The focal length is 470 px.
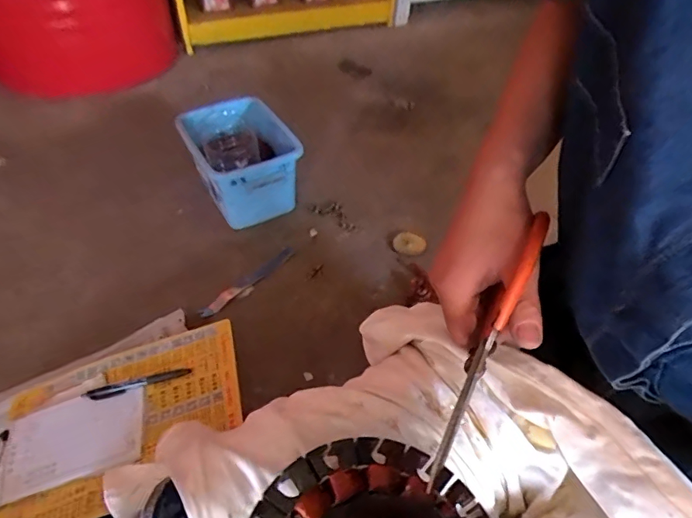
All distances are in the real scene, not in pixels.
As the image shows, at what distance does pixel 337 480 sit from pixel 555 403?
6.61 inches

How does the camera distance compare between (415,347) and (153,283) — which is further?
(153,283)

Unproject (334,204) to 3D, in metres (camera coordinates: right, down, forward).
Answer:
(-0.024, -0.119, 1.021)

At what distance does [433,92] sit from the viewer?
4.617ft

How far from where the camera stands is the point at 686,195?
192 millimetres

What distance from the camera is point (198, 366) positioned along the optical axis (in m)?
0.61

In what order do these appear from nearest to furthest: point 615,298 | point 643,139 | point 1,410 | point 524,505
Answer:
point 643,139 < point 615,298 < point 524,505 < point 1,410

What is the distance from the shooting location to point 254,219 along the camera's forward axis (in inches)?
37.38

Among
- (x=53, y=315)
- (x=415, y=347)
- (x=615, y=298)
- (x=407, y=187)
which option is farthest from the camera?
(x=407, y=187)

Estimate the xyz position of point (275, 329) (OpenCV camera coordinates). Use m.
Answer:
(-0.121, 0.121, 0.810)

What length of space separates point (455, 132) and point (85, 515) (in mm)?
1083

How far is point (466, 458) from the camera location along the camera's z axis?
329 mm

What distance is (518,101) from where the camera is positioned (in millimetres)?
353

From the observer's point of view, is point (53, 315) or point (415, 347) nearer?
point (415, 347)

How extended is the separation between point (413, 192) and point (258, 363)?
520mm

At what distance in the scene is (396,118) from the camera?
50.83 inches

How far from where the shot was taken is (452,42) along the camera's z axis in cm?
166.8

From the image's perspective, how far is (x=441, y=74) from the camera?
1.52m

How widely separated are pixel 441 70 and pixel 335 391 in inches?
56.03

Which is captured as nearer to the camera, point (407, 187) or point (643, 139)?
point (643, 139)

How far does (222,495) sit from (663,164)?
284 millimetres

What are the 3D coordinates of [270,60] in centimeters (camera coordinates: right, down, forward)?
(-23.7, -62.0, 147.1)

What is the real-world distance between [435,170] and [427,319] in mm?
757
